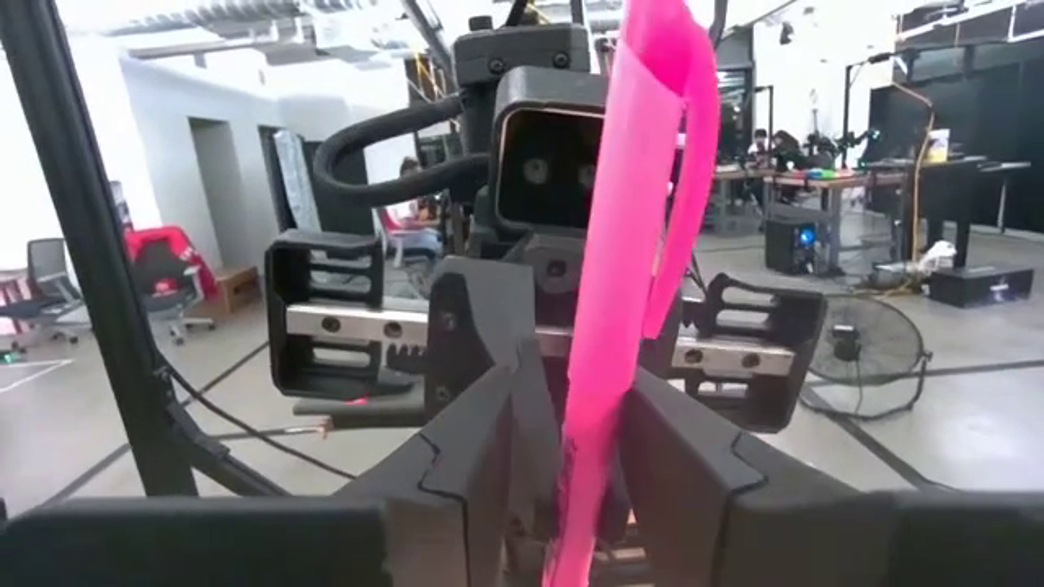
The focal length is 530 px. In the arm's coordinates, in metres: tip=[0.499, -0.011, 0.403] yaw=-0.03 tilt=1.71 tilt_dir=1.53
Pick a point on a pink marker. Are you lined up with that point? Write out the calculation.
Pink marker: pixel (628, 245)
Spot straight below the gripper: (572, 461)
Error right in the image: about 0.011 m
Error up in the image: about -0.012 m (measured in the arm's xy plane; from this camera angle, the point appears above the landing spot)
Image right, in the arm's axes = (cos(yaw), sin(yaw)) = (cos(-0.03), sin(-0.03)) = (1.000, -0.030)
Image up, in the arm's axes = (-sin(yaw), cos(yaw)) = (0.030, 1.000)
Move = error right * image right + error up * image up = 0.011 * (1.000, -0.030) + (-0.012) * (0.030, 1.000) = (0.011, -0.012) m
Target = tip + move = (0.499, -0.011) + (0.011, -0.012) = (0.510, -0.023) m
Length of the move = sqrt(0.011^2 + (-0.012)^2) = 0.016 m
Lined up (within 0.02 m)? 0.016 < 0.02, so yes
